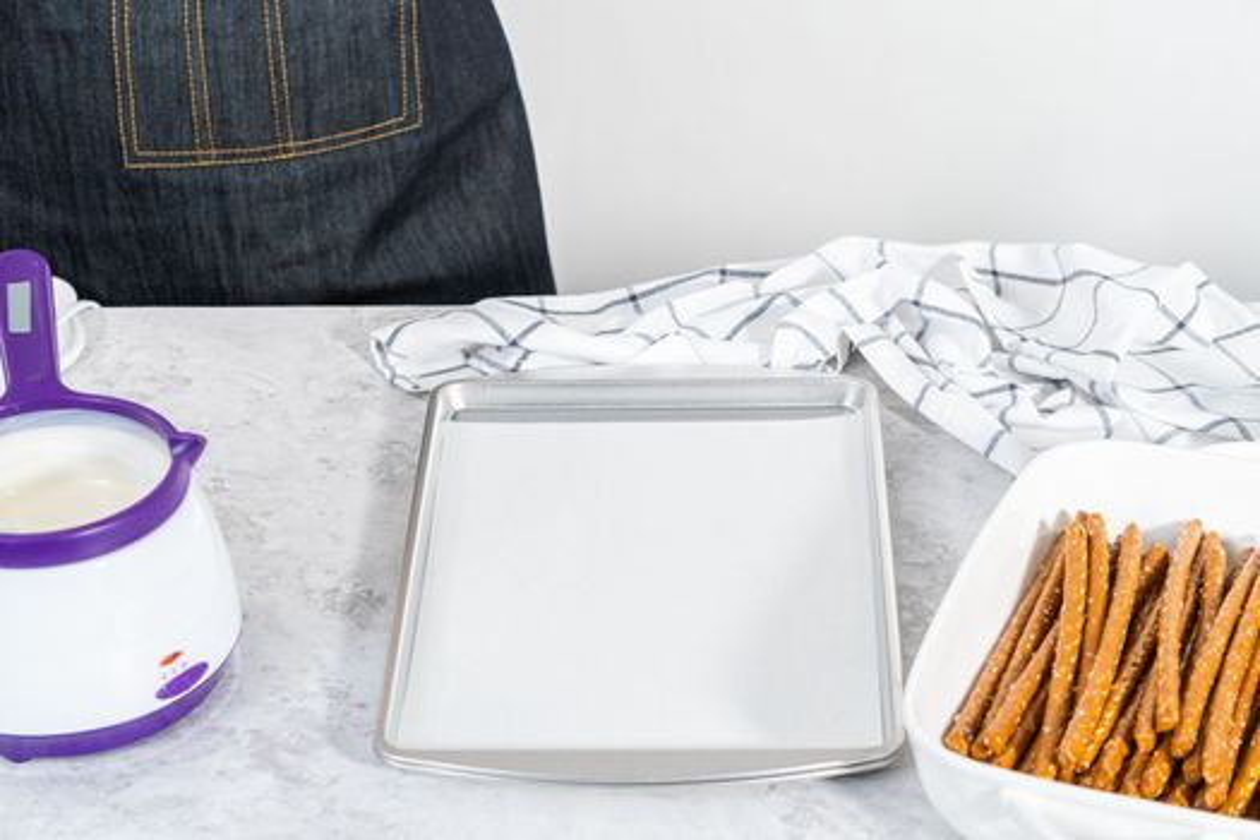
(1) Give me the depth of the metal baking sheet pan.
[a] 5.2 ft
[b] 3.5 ft
[c] 2.3 ft
Solution: [a]
(2) what is distance of the pretzel rod at column 1064, row 649 to the camera
[a] 8.3 ft
[b] 4.7 ft
Solution: [b]
(3) How much distance separates the camera from the spot at pixel column 145, row 128?
[a] 10.0 ft
[b] 6.6 ft
Solution: [b]
(4) Report the depth value at the spot at pixel column 13, row 464.
[a] 25.4 ft
[b] 14.7 ft
[c] 8.5 ft
[d] 4.9 ft
Solution: [d]
(5) hey which is further back, the spot at pixel column 219, row 606 or the spot at pixel column 795, row 308
[a] the spot at pixel column 795, row 308
[b] the spot at pixel column 219, row 606
Solution: [a]
(6) In three-dimensional space, how far apart are the spot at pixel column 145, row 128 and the pretzel rod at column 1064, row 649?
[a] 4.4 ft
[b] 2.8 ft
Solution: [b]
(7) What is the Euclidean distance between the spot at pixel column 795, row 308 and the metal baking sheet pan at column 646, row 584?
[a] 0.9 ft
[b] 0.5 ft
Solution: [a]
(8) I'm wondering how far the spot at pixel column 13, row 464 is from the spot at pixel column 219, row 606. (in feet)
Solution: 0.4 ft.
